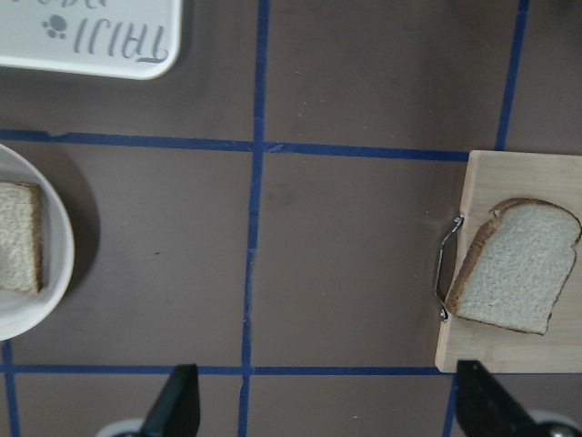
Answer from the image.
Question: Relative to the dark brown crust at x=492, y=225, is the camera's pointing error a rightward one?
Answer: No

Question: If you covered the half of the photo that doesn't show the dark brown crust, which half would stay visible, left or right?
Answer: Right

